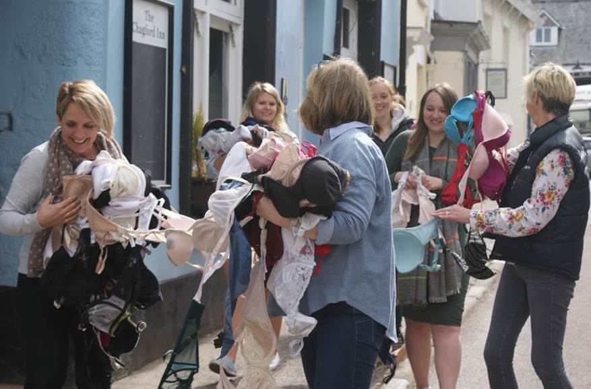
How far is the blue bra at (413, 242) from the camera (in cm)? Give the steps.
Edge pixels: (439, 219), (398, 272)
Physical span ≈ 32.6 cm
Span in pixels = √((439 − 398)² + (272 − 219)²) = 67 px
Focal length ≈ 1050 px
Distance from the camera = focal length × physical span / span in pixels = 1050 × 32.6 / 67 = 510.9 cm
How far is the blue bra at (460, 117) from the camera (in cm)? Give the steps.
Edge pixels: (472, 94), (468, 146)
Physical span ≈ 27.5 cm
Span in pixels = √((472 − 468)² + (146 − 94)²) = 52 px
Distance from the camera = focal length × physical span / span in pixels = 1050 × 27.5 / 52 = 555.3 cm
